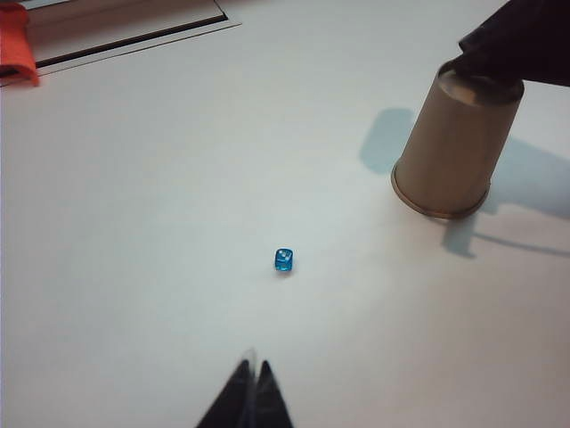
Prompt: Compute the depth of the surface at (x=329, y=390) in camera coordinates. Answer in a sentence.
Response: The distance from the camera to the surface at (x=329, y=390) comes out to 0.233 meters.

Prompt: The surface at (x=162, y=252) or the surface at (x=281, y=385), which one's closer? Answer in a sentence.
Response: Measured from the camera, the closer of the surface at (x=281, y=385) and the surface at (x=162, y=252) is the surface at (x=281, y=385).

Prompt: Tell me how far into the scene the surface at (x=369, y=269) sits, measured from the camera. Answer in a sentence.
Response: Judging by eye, the surface at (x=369, y=269) is 0.279 meters from the camera.

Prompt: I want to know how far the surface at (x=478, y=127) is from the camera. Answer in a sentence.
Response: Measured from the camera, the surface at (x=478, y=127) is 0.250 meters away.

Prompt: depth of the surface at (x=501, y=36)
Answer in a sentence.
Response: From the viewpoint of this photo, the surface at (x=501, y=36) is 0.223 meters away.

